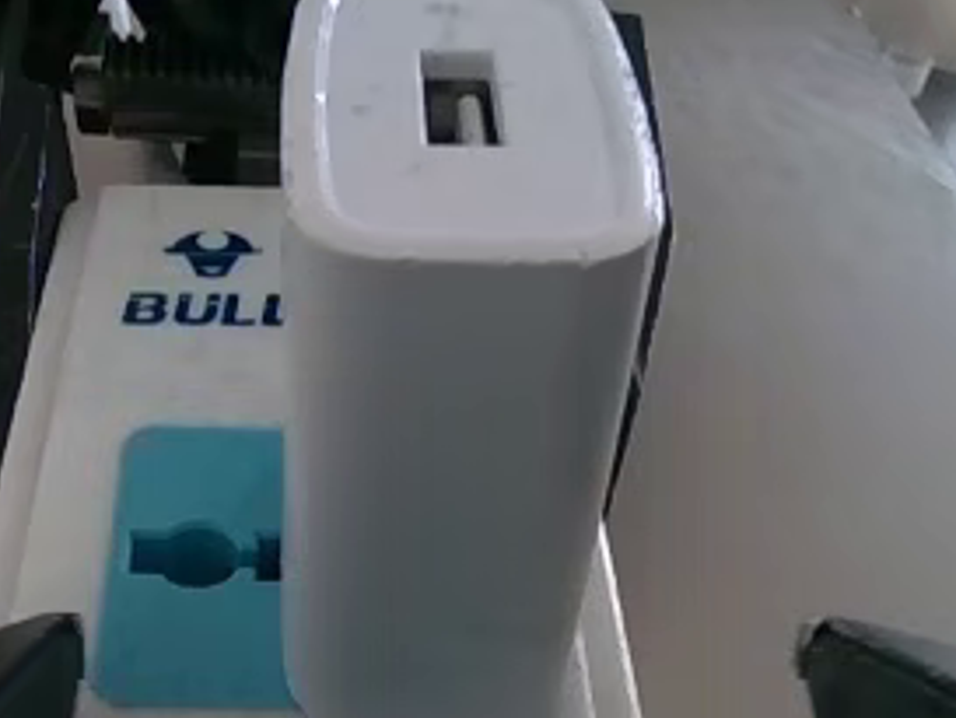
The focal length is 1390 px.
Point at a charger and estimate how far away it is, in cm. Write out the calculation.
Position in the image: (470, 376)
Opposite edges: (288, 353), (642, 353)
Size in pixels = 642 - 288 = 354 px
True size ≈ 2.2 cm
Depth = focal length · true size / size in pixels = 1390 · 2.2 / 354 = 8.6 cm
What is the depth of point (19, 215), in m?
0.167
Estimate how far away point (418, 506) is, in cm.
9.0
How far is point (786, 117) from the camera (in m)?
0.255
